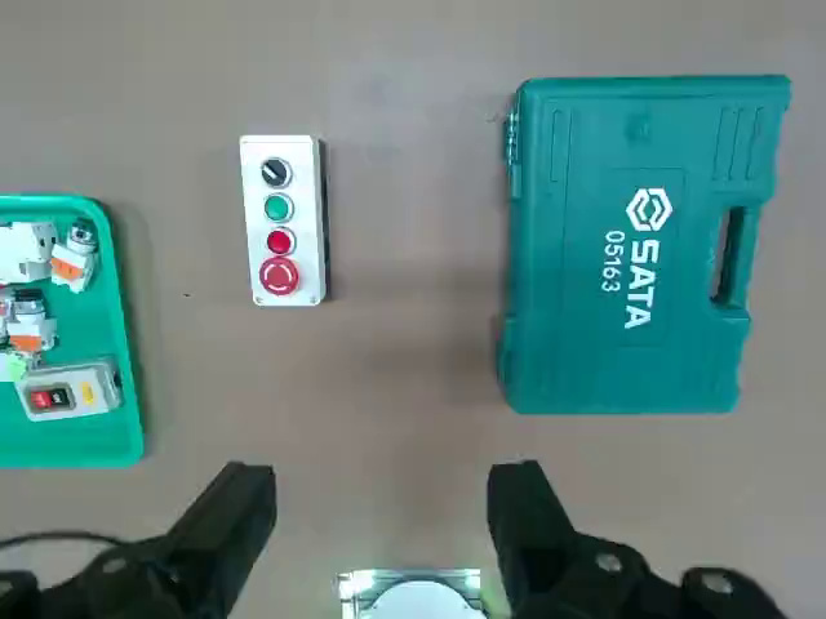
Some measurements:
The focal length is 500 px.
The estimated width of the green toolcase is 26.0 cm.
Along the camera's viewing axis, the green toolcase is 52.7 cm out.
